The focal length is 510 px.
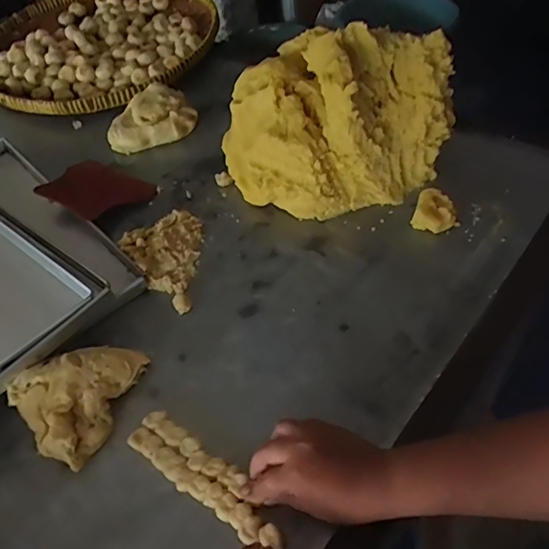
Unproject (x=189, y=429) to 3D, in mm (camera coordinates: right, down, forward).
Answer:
(-94, 171, 558)

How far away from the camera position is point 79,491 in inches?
20.87

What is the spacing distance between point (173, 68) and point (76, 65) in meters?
0.213

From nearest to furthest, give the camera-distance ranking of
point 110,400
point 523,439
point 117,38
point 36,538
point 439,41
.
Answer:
point 523,439 → point 36,538 → point 110,400 → point 439,41 → point 117,38

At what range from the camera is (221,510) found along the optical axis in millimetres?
496

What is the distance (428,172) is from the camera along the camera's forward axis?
2.543 ft

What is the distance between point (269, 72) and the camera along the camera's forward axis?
0.761 metres

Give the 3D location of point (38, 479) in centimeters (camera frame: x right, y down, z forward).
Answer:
(-25.1, 21.8, 54.1)

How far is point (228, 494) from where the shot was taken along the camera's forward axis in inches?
19.69

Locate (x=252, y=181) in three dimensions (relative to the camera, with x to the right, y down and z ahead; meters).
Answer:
(-0.033, -0.140, 0.768)

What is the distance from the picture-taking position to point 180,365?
2.036 feet

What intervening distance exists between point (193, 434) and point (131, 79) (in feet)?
2.579

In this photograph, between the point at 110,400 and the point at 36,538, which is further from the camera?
the point at 110,400

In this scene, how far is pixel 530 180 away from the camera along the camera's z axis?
2.852ft

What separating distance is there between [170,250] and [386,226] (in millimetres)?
310

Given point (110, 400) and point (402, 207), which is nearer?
point (110, 400)

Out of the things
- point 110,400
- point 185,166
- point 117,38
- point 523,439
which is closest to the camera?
point 523,439

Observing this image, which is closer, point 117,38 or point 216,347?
point 216,347

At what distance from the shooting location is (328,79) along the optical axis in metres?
0.688

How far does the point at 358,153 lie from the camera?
0.720 metres

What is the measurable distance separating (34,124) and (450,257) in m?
0.836

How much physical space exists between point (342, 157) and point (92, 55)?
0.698m

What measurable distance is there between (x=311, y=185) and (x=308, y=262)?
0.386 ft
